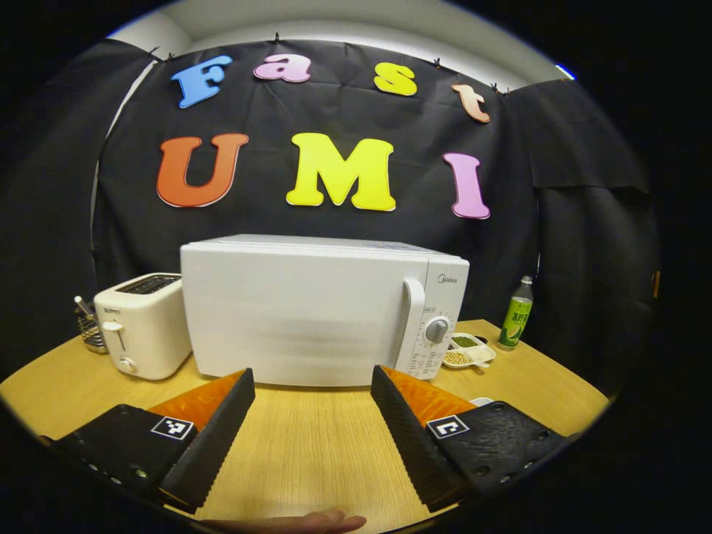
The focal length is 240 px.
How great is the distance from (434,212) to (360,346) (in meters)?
0.575

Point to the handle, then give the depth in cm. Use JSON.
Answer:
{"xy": [414, 326], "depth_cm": 29.5}

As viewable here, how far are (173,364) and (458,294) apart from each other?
45.3 centimetres

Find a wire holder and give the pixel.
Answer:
[89, 330]

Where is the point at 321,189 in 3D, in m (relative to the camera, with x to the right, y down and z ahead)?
(-0.095, -0.260, 0.659)

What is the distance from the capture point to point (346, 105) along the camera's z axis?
0.633 metres

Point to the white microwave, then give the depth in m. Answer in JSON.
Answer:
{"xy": [304, 311], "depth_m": 0.281}

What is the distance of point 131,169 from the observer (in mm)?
430

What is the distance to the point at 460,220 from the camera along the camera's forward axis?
0.733 meters

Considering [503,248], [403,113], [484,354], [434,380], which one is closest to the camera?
[434,380]

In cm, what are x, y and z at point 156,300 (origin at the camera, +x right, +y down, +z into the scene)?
(-27.3, 5.2, 24.0)

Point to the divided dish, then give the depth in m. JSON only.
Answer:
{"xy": [468, 350], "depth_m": 0.454}

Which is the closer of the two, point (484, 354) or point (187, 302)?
point (187, 302)

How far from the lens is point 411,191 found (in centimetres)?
70.5

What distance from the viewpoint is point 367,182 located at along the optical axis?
0.683 metres

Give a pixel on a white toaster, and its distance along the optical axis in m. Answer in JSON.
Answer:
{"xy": [140, 322], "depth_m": 0.204}

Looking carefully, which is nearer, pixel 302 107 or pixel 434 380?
pixel 434 380

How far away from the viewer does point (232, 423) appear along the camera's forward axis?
0.270 feet

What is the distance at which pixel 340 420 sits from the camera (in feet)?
0.821

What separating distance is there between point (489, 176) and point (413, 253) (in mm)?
708

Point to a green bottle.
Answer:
(518,313)

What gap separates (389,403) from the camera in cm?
11.1

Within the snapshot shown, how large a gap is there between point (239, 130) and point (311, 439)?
858 millimetres
